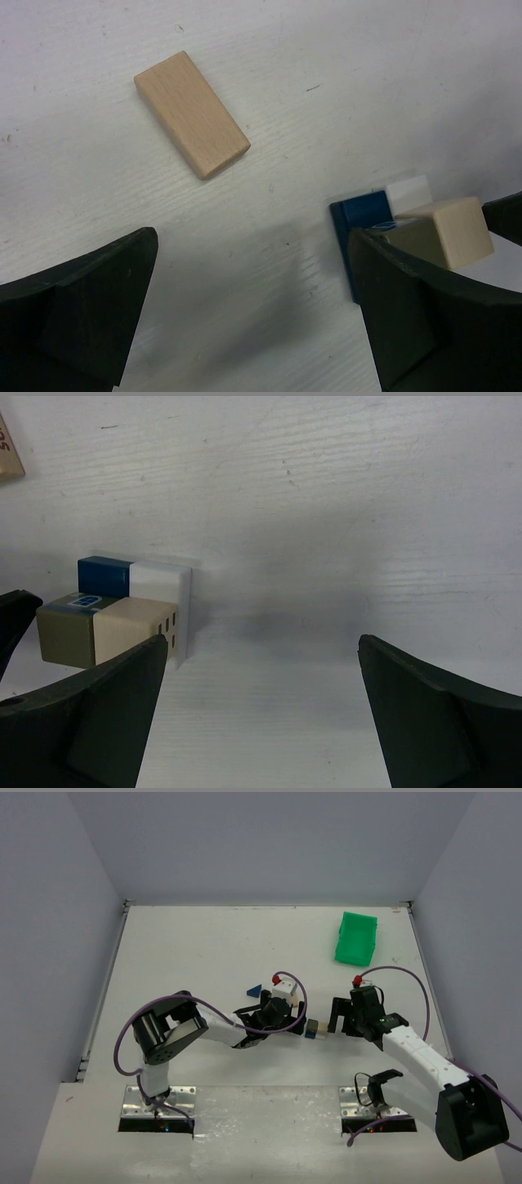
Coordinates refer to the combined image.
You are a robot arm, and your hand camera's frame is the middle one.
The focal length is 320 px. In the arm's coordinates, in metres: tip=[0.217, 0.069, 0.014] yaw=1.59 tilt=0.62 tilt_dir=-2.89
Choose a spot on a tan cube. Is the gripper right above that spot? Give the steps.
Tan cube: at (122, 633)
Going straight down, the gripper lands at: (274, 615)
Error right in the image ≈ -0.064 m
Error up in the image ≈ 0.002 m
Image right, in the arm's axes = (cos(yaw), sin(yaw)) = (cos(1.59), sin(1.59)) = (-0.019, 1.000)
Image up, in the arm's axes = (-sin(yaw), cos(yaw)) = (-1.000, -0.019)
Move = error right * image right + error up * image up = -0.064 * (-0.019, 1.000) + 0.002 * (-1.000, -0.019) = (-0.001, -0.064) m
Target = tip + move = (0.217, 0.069) + (-0.001, -0.064) = (0.216, 0.005) m
Distance to move = sqrt((-0.001)^2 + (-0.064)^2) = 0.064 m
Lined up (within 0.02 m)? 0.064 >= 0.02, so no
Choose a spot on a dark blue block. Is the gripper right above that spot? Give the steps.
Dark blue block: at (104, 574)
Going straight down, the gripper lands at: (274, 615)
Error right in the image ≈ -0.090 m
Error up in the image ≈ 0.024 m
Image right, in the arm's axes = (cos(yaw), sin(yaw)) = (cos(1.59), sin(1.59)) = (-0.019, 1.000)
Image up, in the arm's axes = (-sin(yaw), cos(yaw)) = (-1.000, -0.019)
Move = error right * image right + error up * image up = -0.090 * (-0.019, 1.000) + 0.024 * (-1.000, -0.019) = (-0.022, -0.090) m
Target = tip + move = (0.217, 0.069) + (-0.022, -0.090) = (0.195, -0.021) m
Distance to move = sqrt((-0.022)^2 + (-0.090)^2) = 0.093 m
Lined up (within 0.02 m)? 0.093 >= 0.02, so no
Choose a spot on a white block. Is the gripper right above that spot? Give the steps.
White block: at (162, 583)
Going straight down, the gripper lands at: (274, 615)
Error right in the image ≈ -0.058 m
Error up in the image ≈ 0.019 m
Image right, in the arm's axes = (cos(yaw), sin(yaw)) = (cos(1.59), sin(1.59)) = (-0.019, 1.000)
Image up, in the arm's axes = (-sin(yaw), cos(yaw)) = (-1.000, -0.019)
Move = error right * image right + error up * image up = -0.058 * (-0.019, 1.000) + 0.019 * (-1.000, -0.019) = (-0.018, -0.058) m
Target = tip + move = (0.217, 0.069) + (-0.018, -0.058) = (0.199, 0.011) m
Distance to move = sqrt((-0.018)^2 + (-0.058)^2) = 0.061 m
Lined up (within 0.02 m)? 0.061 >= 0.02, so no
